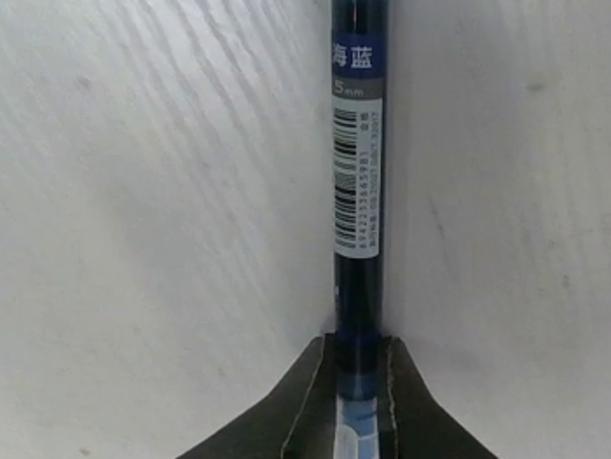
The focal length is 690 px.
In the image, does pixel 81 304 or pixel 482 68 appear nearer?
pixel 482 68

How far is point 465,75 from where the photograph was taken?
0.386ft

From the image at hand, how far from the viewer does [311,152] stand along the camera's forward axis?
12.8 centimetres

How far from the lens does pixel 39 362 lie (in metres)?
0.160

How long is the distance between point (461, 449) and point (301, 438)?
0.83 inches

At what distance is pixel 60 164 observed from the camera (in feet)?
0.446

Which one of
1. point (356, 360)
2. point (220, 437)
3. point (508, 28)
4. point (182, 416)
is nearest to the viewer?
point (220, 437)

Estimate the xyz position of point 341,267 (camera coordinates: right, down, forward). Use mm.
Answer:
(7, 8, 133)

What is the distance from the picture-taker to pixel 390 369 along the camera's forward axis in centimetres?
12.0

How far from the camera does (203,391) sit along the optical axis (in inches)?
6.22

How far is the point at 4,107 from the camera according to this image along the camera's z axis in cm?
13.2

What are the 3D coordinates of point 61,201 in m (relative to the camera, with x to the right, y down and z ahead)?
(-0.047, -0.005, 0.140)

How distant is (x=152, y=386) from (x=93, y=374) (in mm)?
14

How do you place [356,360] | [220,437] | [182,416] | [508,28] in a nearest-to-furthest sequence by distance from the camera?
[220,437], [508,28], [356,360], [182,416]

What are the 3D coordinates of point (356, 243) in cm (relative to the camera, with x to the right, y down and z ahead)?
(1.0, 0.3, 12.9)

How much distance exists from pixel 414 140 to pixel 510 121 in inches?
0.69

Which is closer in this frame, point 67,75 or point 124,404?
point 67,75

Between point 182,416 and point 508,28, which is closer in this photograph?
point 508,28

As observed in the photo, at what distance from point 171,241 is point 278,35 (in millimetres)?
47

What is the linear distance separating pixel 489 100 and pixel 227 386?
86 mm

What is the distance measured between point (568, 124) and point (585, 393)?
0.063 meters

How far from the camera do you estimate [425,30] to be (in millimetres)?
115

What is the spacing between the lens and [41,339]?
0.514ft
